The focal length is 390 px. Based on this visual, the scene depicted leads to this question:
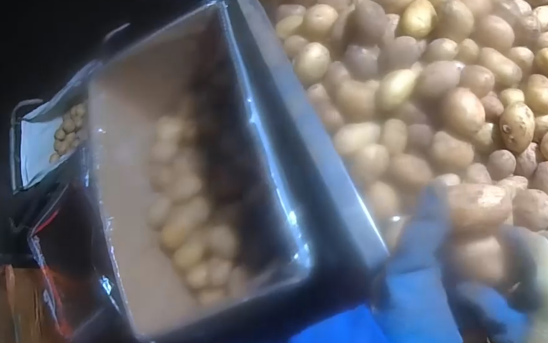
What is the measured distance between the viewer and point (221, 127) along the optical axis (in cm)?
71.3

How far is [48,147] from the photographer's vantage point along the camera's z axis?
823 millimetres

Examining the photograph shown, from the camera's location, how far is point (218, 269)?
0.61 m

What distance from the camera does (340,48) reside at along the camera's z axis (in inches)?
18.17

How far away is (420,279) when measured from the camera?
25.4cm

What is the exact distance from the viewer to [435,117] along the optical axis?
0.40 m

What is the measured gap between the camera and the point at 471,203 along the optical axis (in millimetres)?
253

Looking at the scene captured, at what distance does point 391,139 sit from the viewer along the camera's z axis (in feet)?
1.39
